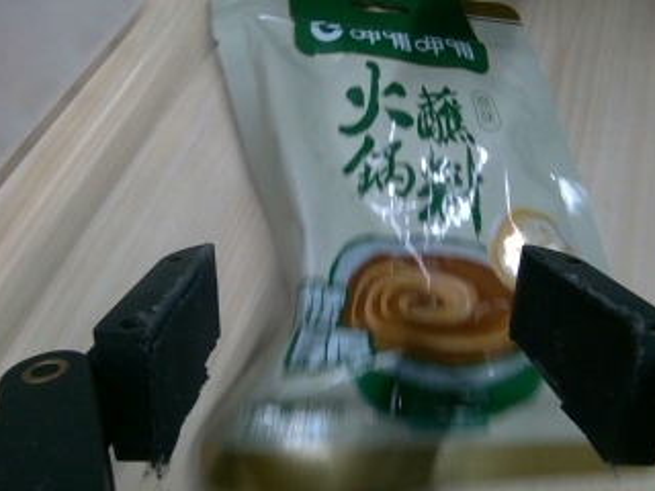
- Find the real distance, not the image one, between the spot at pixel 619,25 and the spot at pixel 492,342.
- The segment joining the spot at pixel 619,25 and the spot at pixel 492,342 has a length of 17.9 centimeters.
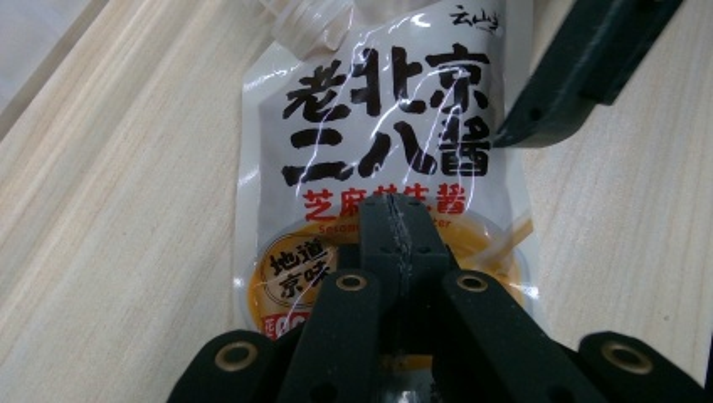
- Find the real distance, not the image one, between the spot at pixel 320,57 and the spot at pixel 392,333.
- The segment joining the spot at pixel 320,57 and the spot at pixel 392,333 has a length of 7.4 centimeters.
